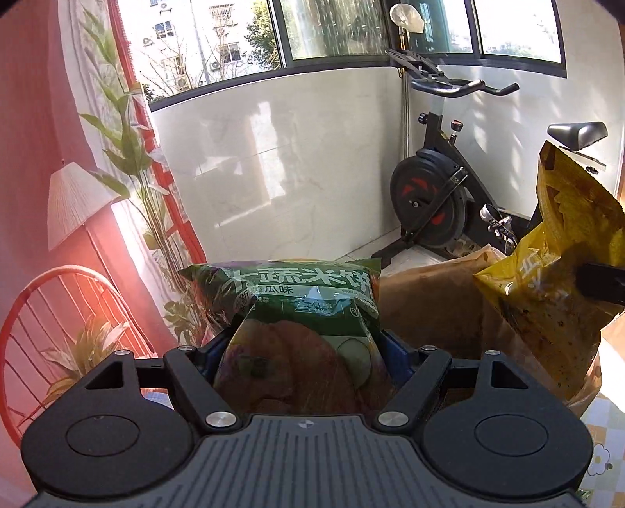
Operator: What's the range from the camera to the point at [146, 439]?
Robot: 4.9 cm
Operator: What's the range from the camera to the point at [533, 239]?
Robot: 14.4 cm
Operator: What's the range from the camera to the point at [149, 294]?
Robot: 66.2 cm
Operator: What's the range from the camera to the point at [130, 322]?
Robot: 55.0 cm
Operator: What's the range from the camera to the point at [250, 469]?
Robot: 4.5 cm
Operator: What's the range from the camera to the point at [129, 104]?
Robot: 61.7 cm
